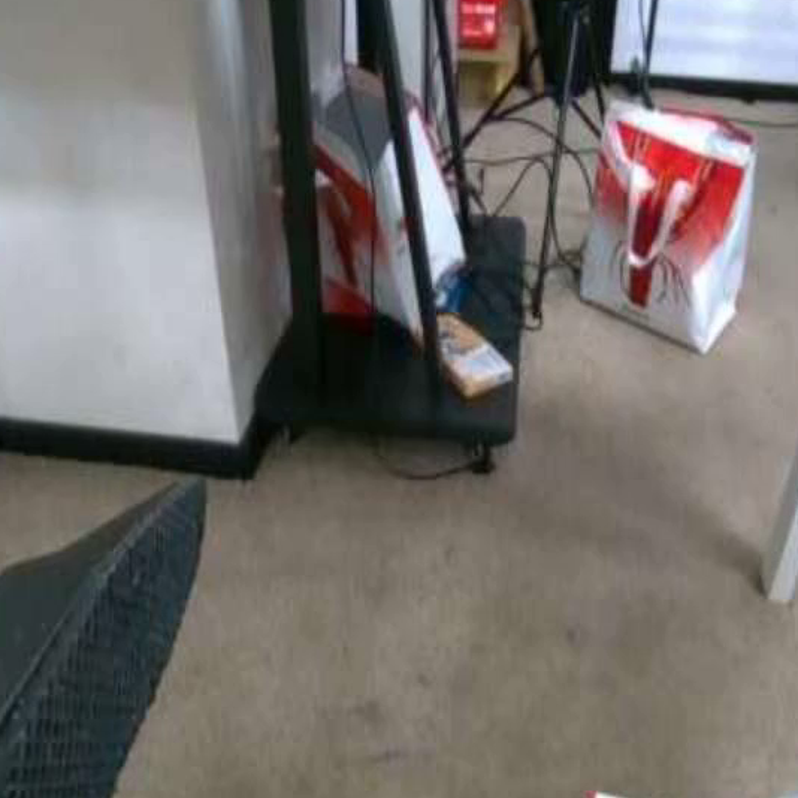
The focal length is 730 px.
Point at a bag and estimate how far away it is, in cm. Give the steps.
Pixel: (668, 238)
Endpoints: (592, 216), (748, 240)
Apparent size = √((748 − 592)² + (240 − 216)²) = 158 px
True size ≈ 31.0 cm
Distance from the camera = focal length × true size ÷ apparent size = 730 × 31.0 ÷ 158 = 143.2 cm
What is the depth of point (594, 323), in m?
1.51
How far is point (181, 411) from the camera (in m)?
1.11
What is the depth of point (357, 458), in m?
1.19
